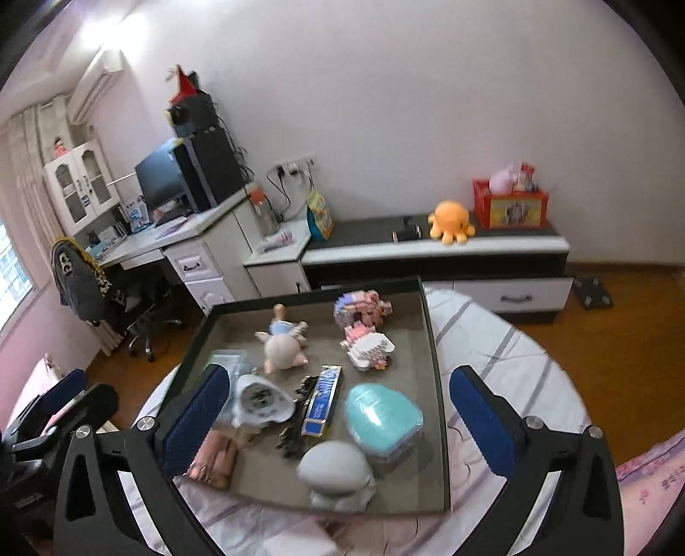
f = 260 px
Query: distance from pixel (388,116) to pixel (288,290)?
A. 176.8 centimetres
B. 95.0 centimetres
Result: B
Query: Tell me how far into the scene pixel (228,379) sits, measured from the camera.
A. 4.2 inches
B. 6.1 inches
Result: A
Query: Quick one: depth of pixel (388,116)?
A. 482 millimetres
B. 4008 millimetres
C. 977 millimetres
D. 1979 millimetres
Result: C
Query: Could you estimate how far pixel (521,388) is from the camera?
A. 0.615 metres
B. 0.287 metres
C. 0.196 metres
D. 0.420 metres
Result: C
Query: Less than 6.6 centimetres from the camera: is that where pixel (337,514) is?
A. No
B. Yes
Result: A
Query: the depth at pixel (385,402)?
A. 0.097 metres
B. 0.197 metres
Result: B
